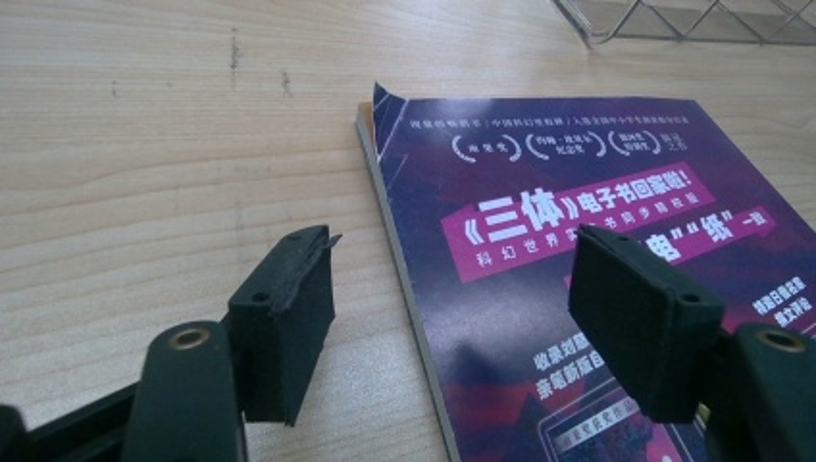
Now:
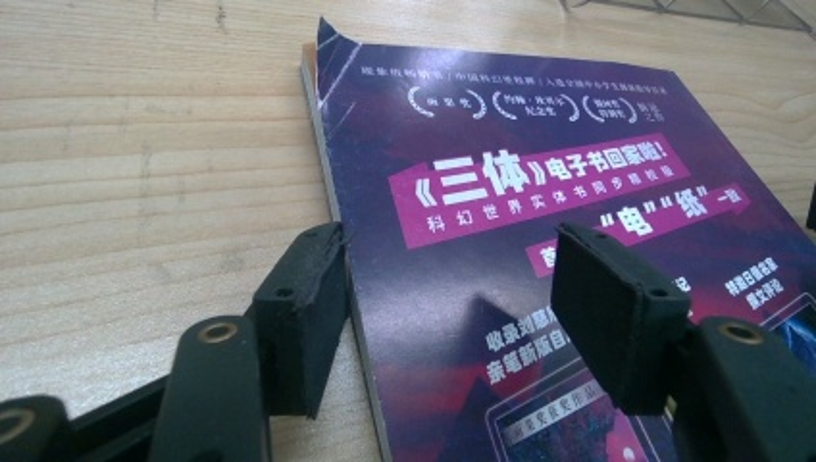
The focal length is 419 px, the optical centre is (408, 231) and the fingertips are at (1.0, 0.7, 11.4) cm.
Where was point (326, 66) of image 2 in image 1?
[381, 124]
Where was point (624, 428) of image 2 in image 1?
[662, 438]
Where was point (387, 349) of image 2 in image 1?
[451, 370]
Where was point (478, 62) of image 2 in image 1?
[510, 108]
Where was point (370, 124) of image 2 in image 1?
[422, 173]
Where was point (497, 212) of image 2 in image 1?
[537, 246]
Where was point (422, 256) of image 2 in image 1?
[474, 289]
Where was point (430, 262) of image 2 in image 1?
[481, 294]
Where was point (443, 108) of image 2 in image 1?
[483, 154]
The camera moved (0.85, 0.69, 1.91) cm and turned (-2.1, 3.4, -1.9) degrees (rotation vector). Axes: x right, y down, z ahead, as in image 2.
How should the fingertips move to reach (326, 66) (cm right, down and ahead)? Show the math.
In image 1: (381, 124)
Lens distortion: small
With the camera's turn undone = (381, 124) rotated by (2.1, -3.4, 1.9) degrees = (359, 106)
Parallax in y = 106 − 66 = 40 px
Pixels from centre = 106 − 231 = -125 px
Depth = (focal length × move down − pixels from centre × move ahead) / parallax = (419 × 0.69 − (-125) × 1.91) / 40 = (289.11 − (-238.75)) / 40 = 527.86 / 40 = 13.2 cm
Right of the camera = (x − centre x) × depth / focal length = (326 − 408) × 13.2 / 419 = -2.6 cm
Down from the camera = (y − centre y) × depth / focal length = (66 − 231) × 13.2 / 419 = -5.2 cm
From the fingertips = (right, down, depth) − fingertips = (-2.6, -5.2, 13.2) − (1.0, 0.7, 11.4) = (-3.6, -5.9, 1.8) cm
Would closing now pinch that exact spot? no
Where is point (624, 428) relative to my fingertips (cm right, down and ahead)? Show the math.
In image 1: (662, 438)
Lens distortion: small
With the camera's turn undone = (662, 438) rotated by (2.1, -3.4, 1.9) degrees = (619, 420)
Parallax in y = 420 − 428 = -8 px, too small to triangulate
Estimated depth ≈ 9.2 cm
Right of the camera = (x − centre x) × depth / focal length = (624 − 408) × 9.2 / 419 = 4.7 cm
Down from the camera = (y − centre y) × depth / focal length = (428 − 231) × 9.2 / 419 = 4.3 cm
From the fingertips = (right, down, depth) − fingertips = (4.7, 4.3, 9.2) − (1.0, 0.7, 11.4) = (3.7, 3.6, -2.2) cm
Would closing now pinch that exact spot? no
